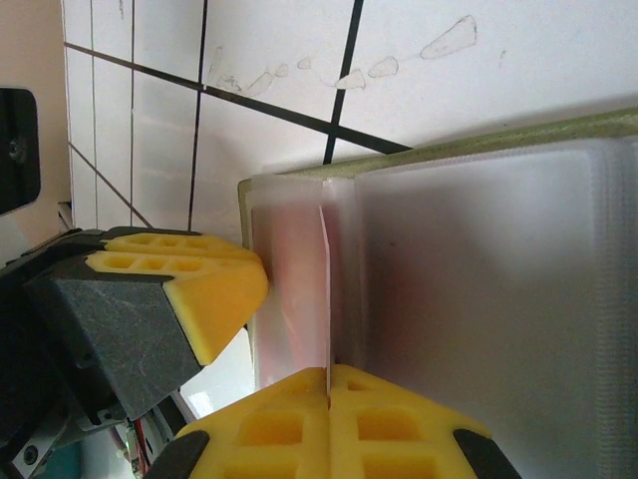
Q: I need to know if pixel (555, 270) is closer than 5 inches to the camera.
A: yes
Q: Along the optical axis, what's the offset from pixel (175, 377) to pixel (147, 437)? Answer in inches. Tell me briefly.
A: Just about 7.0 inches.
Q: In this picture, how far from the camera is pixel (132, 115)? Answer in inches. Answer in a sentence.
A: I'd say 10.7 inches.
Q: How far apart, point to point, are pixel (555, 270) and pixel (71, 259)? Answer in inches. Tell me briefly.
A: Best guess: 5.9 inches.
